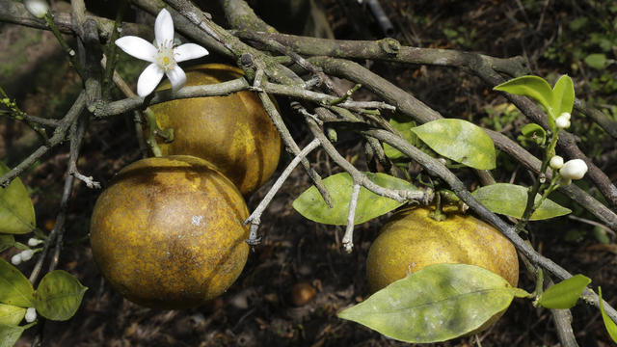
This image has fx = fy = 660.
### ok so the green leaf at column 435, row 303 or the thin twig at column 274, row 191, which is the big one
green leaf

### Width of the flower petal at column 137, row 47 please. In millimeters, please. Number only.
9

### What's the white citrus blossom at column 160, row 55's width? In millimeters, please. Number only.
38

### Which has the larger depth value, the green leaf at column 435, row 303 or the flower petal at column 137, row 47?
flower petal

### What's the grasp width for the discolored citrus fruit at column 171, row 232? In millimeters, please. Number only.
72

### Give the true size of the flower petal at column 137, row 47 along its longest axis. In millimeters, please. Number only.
19

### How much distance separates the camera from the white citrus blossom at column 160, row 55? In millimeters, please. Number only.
296

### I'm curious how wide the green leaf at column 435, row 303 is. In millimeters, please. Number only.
29

